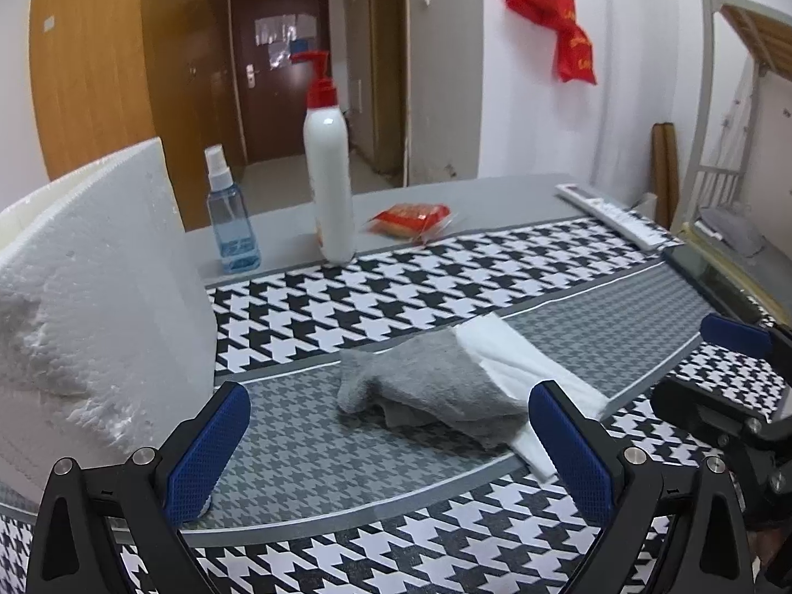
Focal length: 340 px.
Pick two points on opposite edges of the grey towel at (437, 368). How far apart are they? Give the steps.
Actual span: about 5.6 cm
Edges: (426, 424), (446, 329)
Apparent span = sqrt((446 - 426)^2 + (424 - 329)^2) = 97 px
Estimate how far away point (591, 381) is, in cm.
20.1
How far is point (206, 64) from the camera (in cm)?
169.6
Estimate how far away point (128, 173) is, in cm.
12.4
